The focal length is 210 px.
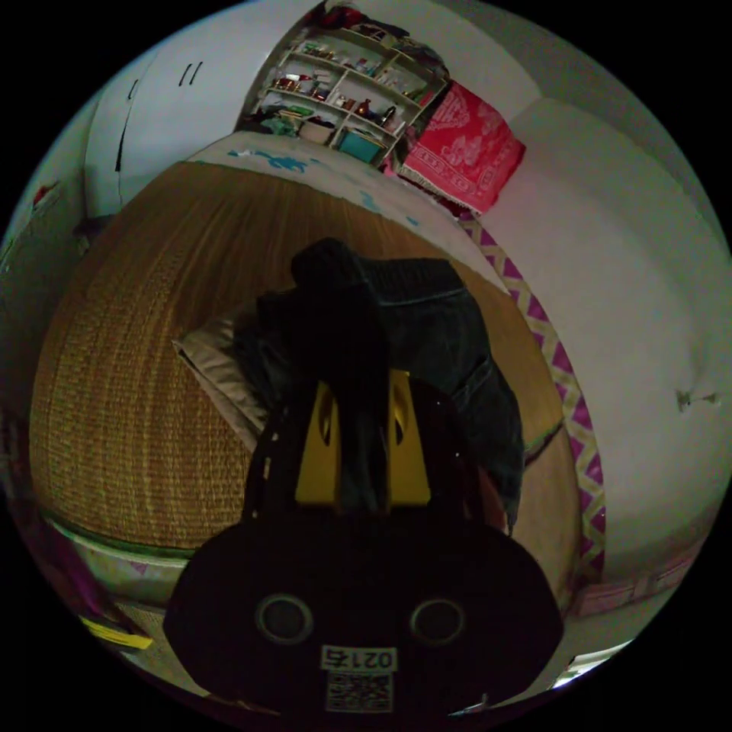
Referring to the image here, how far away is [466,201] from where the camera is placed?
1.400 m

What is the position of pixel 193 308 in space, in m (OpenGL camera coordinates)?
(-0.197, 0.074, -0.195)

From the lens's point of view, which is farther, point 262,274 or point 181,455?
point 262,274

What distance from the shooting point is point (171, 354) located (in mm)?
173

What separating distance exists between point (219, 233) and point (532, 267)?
1.836 m

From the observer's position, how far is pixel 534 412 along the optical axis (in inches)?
22.56

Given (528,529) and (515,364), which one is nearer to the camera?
(528,529)

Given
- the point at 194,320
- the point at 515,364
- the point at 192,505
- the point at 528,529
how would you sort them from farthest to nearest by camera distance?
the point at 515,364 > the point at 528,529 > the point at 194,320 > the point at 192,505

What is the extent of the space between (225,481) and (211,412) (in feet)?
0.219

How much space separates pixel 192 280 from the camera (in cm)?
20.7

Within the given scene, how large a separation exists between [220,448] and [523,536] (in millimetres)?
581

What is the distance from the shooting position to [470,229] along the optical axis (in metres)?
1.605

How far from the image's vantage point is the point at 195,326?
0.190 meters

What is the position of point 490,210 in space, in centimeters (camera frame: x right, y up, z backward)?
(113.3, 145.0, -141.5)

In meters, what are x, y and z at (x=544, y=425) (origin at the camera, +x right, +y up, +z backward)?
(0.628, -0.185, -0.587)

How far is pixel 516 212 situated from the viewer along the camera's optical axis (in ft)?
3.977

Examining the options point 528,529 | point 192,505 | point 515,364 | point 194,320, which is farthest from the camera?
point 515,364

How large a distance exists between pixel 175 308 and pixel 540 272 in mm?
1890

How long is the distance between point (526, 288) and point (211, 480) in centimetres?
187.8

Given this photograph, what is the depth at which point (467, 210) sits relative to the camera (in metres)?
1.544

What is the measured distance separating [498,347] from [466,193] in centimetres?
167.7

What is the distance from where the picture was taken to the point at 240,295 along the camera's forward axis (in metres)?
0.229
